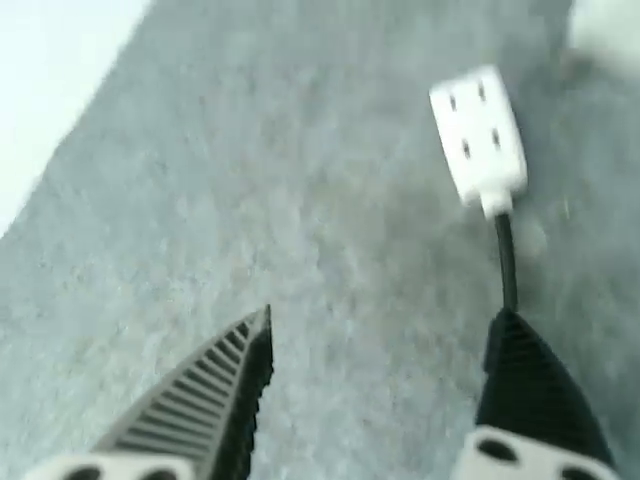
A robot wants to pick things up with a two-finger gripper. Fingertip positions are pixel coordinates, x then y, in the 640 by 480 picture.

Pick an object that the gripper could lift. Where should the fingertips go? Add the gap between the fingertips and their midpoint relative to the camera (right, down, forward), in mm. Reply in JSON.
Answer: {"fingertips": [[438, 207], [561, 166]], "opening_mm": 50, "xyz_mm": [75, -22, 190]}

